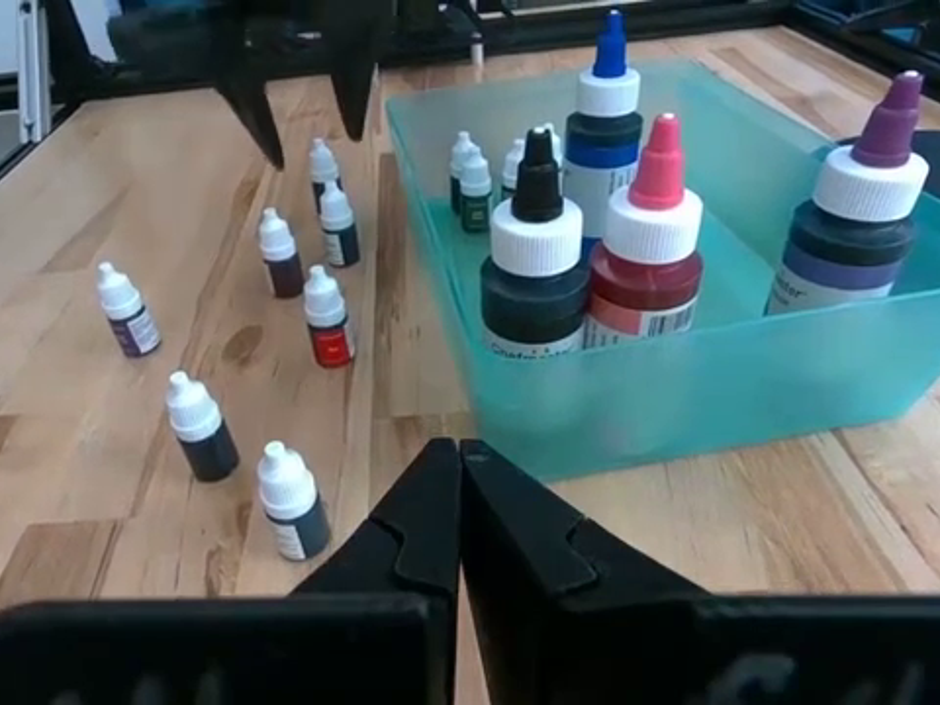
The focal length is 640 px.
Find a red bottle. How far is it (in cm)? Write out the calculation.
Location: (647, 261)
Endpoints: (606, 228), (697, 233)
Apparent size = √((697 - 606)² + (233 - 228)²) = 91 px
True size ≈ 2.7 cm
Distance from the camera = focal length × true size / apparent size = 640 × 2.7 / 91 = 19.0 cm
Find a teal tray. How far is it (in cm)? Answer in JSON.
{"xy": [754, 380], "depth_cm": 20.7}
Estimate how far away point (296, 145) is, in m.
0.512
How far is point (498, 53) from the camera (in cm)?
63.8
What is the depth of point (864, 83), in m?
0.490
